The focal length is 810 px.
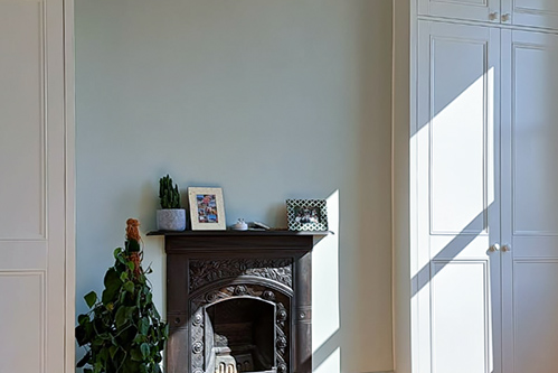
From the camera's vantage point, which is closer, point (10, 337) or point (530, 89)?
point (10, 337)

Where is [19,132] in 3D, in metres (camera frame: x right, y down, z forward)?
(-1.18, -0.25, 3.81)

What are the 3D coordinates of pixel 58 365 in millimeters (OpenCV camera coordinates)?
(-1007, 821, 3861)

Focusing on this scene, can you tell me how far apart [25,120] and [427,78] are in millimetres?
2157

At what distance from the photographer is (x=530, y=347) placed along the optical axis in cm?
474

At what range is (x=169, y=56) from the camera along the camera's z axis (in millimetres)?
4352

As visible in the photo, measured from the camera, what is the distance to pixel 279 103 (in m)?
4.55

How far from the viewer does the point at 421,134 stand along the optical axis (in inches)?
179

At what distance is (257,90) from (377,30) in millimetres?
827

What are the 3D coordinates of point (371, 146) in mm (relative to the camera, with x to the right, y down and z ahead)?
(545, -237, 4728)

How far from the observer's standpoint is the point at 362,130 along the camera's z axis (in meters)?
4.71

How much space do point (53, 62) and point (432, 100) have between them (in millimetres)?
2048

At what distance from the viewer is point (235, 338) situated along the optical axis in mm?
4520

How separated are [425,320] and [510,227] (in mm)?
758

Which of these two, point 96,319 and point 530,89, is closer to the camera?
point 96,319

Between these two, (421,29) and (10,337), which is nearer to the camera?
(10,337)

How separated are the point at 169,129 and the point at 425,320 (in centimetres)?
176

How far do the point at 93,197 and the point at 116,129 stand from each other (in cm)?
37

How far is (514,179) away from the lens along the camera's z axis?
472cm

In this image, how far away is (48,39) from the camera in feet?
12.6

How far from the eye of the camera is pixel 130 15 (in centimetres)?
428
